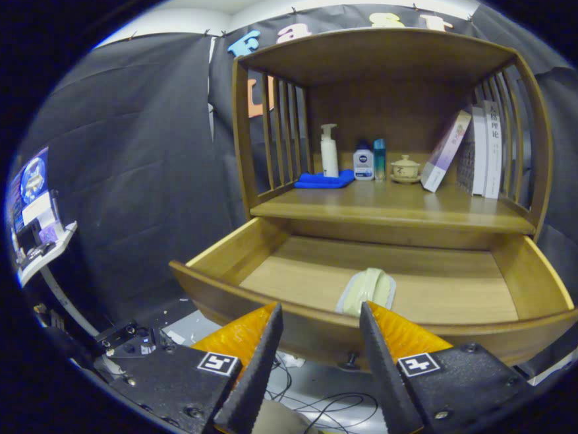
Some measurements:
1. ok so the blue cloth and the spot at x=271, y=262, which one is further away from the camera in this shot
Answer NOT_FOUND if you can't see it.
the blue cloth
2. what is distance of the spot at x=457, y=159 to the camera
about 18.0 inches
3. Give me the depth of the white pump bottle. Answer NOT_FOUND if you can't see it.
about 23.2 inches
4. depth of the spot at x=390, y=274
about 13.6 inches
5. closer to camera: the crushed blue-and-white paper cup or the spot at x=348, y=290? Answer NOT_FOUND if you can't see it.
NOT_FOUND
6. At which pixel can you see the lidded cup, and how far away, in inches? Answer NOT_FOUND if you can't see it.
x=404, y=169, 19.6 inches
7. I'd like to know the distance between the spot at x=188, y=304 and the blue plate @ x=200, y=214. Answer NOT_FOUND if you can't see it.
NOT_FOUND
